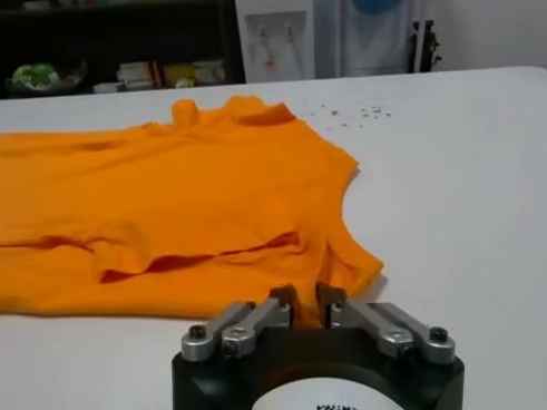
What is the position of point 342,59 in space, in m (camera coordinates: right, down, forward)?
(0.338, -0.708, 1.789)

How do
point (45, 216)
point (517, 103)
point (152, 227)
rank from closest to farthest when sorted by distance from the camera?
1. point (152, 227)
2. point (45, 216)
3. point (517, 103)

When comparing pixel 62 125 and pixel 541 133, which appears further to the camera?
pixel 62 125

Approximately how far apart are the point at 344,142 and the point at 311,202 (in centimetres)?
12.5

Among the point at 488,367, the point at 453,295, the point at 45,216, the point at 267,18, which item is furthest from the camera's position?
the point at 267,18

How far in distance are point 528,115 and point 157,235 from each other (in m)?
0.437

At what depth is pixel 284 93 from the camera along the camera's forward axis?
56.4 cm

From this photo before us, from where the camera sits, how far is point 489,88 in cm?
50.3

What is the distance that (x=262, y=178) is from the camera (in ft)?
1.180

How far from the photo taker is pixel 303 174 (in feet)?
1.173

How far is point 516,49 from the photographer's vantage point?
65.98 inches

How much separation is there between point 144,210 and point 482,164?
0.320 meters

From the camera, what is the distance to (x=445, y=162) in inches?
14.03

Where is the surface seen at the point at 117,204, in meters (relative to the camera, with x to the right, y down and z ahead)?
(-0.144, 0.000, 0.347)

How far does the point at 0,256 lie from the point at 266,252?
212 mm

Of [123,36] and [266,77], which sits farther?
[123,36]

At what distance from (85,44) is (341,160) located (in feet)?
6.466

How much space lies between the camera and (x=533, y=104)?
0.448 m

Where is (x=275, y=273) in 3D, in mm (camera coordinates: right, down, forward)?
(2, 48, 261)

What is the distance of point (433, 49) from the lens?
5.278 feet

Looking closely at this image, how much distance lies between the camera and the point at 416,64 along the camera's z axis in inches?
58.27

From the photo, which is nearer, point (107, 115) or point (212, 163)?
point (212, 163)

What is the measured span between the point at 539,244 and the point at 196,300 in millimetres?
240
